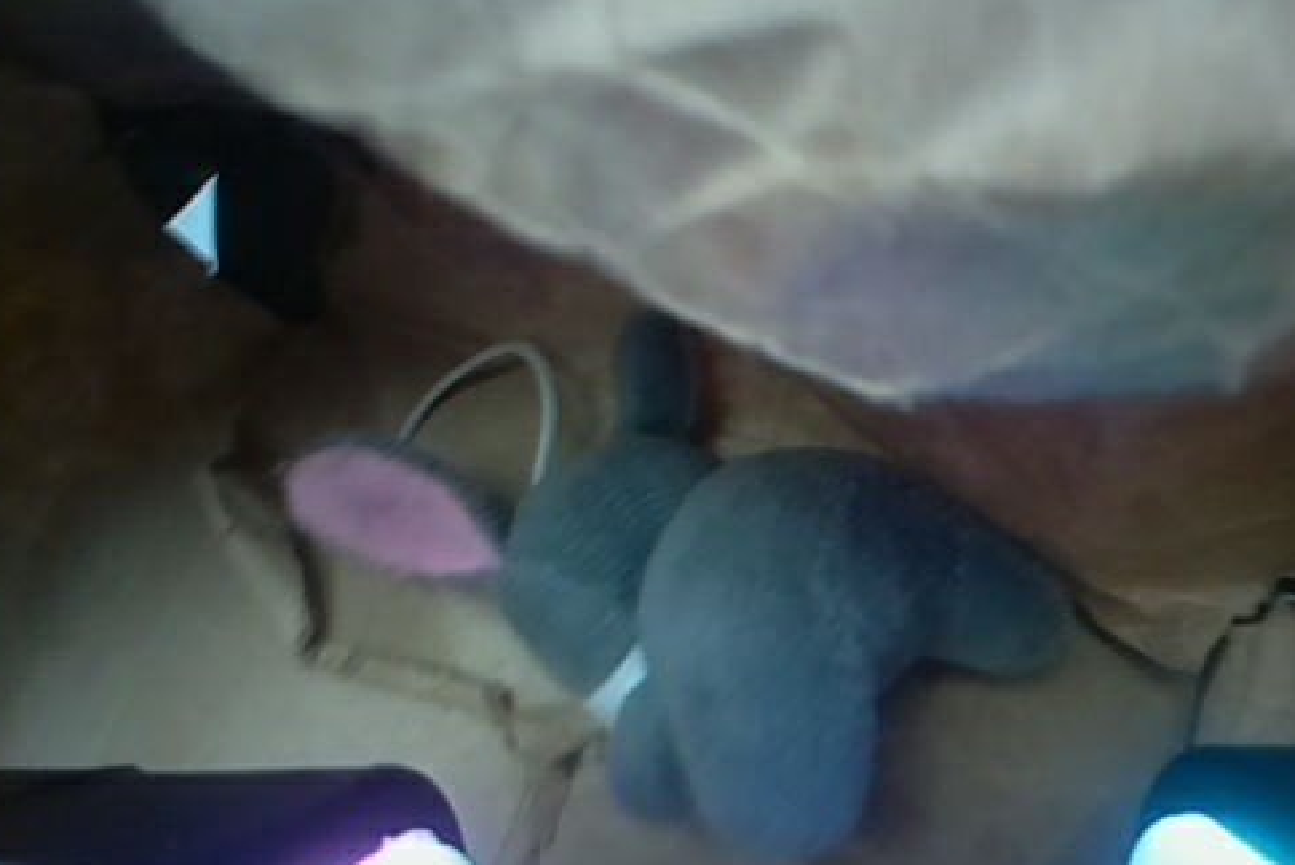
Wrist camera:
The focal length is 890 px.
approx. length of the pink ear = 3 centimeters
